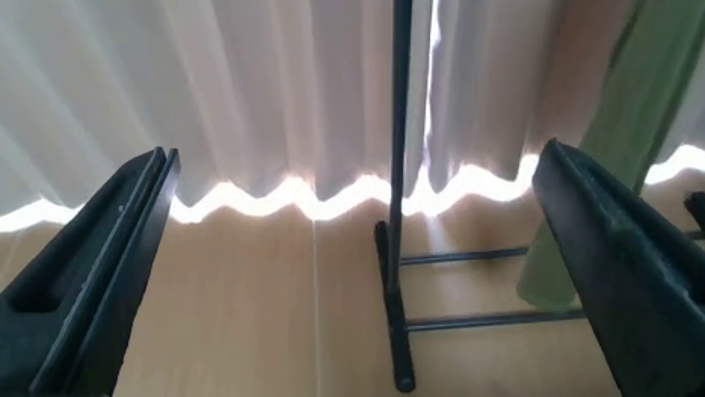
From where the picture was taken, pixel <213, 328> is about 105.0 cm away.
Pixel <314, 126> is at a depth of 105.9 cm.
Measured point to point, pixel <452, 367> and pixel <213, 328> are 49.4 cm apart.
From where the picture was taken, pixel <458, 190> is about 121.7 cm away.
